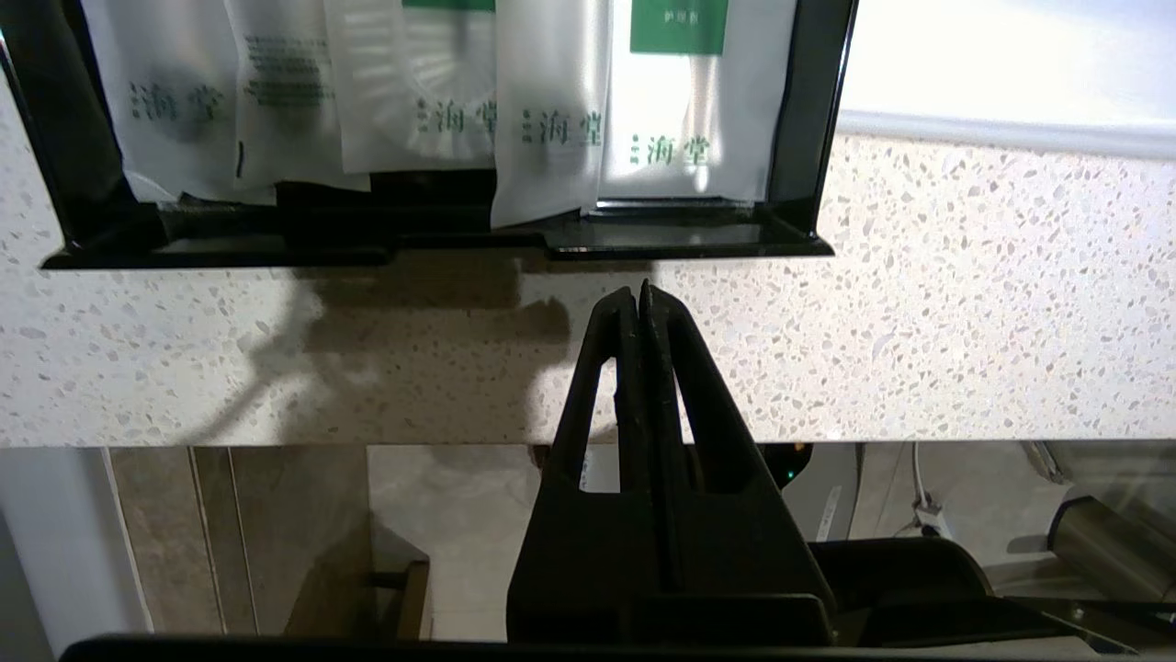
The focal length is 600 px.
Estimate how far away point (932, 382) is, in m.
0.257
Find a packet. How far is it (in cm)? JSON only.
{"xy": [410, 44], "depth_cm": 15.9}
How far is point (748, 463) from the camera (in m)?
0.088
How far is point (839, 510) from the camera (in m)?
1.081
